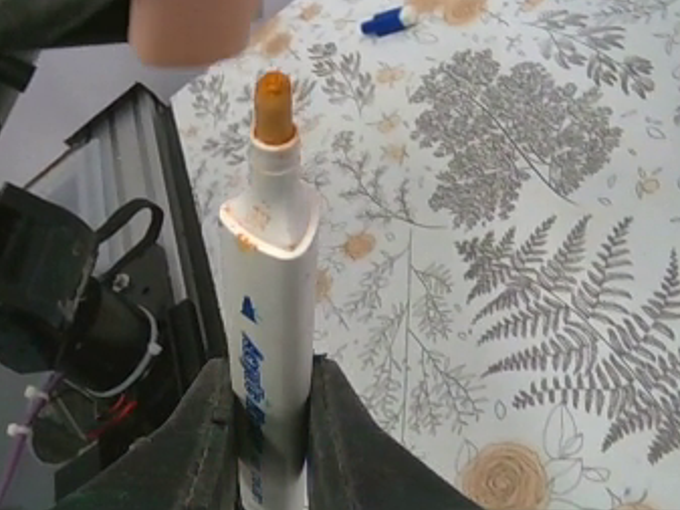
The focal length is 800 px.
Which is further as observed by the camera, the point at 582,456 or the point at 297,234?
the point at 582,456

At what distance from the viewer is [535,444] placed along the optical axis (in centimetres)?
34.6

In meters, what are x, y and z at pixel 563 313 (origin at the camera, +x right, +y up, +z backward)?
(0.103, -0.027, -0.374)

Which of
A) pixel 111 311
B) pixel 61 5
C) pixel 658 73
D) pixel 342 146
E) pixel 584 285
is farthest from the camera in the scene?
pixel 342 146

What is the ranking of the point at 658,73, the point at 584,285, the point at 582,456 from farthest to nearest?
the point at 658,73
the point at 584,285
the point at 582,456

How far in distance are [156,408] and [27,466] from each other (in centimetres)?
12.3

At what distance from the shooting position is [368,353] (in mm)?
422

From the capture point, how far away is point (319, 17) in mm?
633

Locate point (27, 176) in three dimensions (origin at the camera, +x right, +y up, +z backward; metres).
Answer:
(-0.306, 0.077, -0.758)

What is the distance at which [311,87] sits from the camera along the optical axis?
585mm

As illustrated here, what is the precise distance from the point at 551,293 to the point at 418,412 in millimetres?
85

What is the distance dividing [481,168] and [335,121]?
0.435 feet

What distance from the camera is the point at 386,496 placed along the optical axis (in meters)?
0.084

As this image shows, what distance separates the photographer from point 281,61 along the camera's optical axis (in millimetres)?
628

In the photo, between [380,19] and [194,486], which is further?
[380,19]

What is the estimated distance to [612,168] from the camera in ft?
1.327

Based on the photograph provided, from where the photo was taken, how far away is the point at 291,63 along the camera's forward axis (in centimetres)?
61.8

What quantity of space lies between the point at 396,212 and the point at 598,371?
161mm

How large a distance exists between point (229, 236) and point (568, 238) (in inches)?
12.76

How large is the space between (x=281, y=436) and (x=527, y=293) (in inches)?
11.15

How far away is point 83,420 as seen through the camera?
1.678ft

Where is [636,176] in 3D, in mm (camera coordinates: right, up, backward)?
(143, 38, -394)

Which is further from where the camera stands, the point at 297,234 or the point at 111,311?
the point at 111,311
